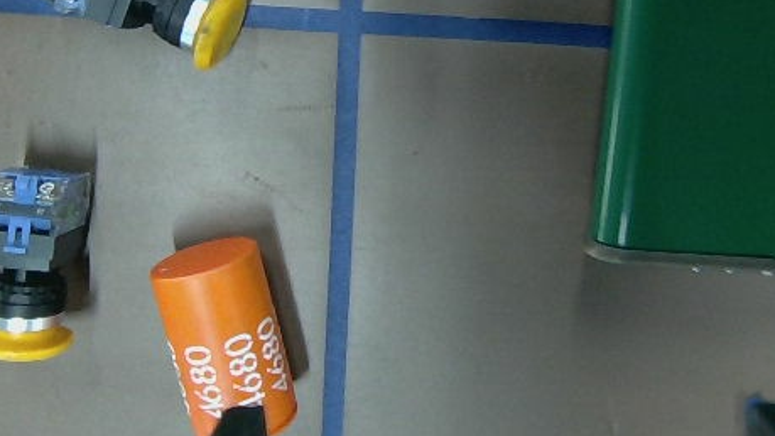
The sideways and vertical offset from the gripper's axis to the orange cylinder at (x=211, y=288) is 4.3 in left and 0.9 in down.
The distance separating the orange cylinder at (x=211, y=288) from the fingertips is 7.6 in.
